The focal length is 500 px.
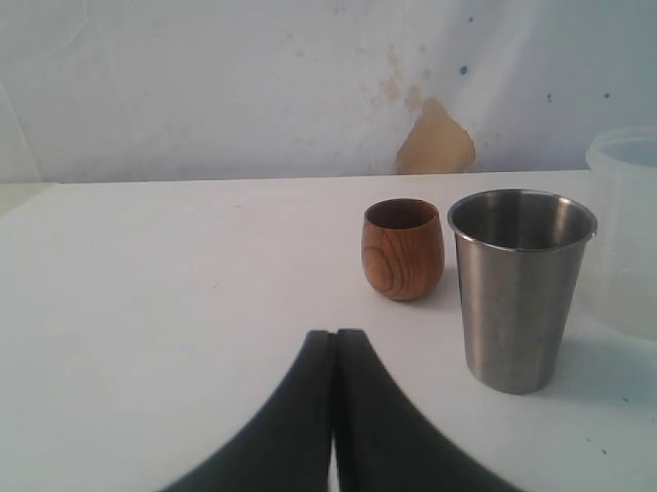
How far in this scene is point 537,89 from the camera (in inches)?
26.38

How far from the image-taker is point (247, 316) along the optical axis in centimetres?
45.6

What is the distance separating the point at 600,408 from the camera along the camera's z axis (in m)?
0.336

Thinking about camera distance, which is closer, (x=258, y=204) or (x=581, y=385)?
(x=581, y=385)

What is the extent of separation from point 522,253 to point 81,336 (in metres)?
0.372

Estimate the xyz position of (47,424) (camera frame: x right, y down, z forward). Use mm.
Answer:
(-196, 142, 359)

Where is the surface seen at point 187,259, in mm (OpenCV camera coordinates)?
(-153, 40, 556)

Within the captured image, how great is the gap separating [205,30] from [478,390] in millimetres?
573

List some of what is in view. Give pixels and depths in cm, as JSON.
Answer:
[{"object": "frosted plastic cup", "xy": [626, 236], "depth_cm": 36.5}, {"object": "steel cup", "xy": [518, 287], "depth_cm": 30.4}, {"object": "small round wooden cup", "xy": [402, 248], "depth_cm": 42.1}]

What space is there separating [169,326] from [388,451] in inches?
16.28

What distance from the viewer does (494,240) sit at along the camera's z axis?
36.7cm

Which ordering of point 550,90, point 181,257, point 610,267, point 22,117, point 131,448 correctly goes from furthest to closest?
point 22,117
point 550,90
point 181,257
point 610,267
point 131,448

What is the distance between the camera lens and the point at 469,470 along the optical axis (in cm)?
6.5

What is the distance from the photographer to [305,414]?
79mm

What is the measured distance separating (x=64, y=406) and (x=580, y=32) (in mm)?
677

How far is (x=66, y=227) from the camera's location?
0.662m

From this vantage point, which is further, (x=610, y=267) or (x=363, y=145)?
(x=363, y=145)

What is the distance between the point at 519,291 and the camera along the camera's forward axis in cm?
30.5
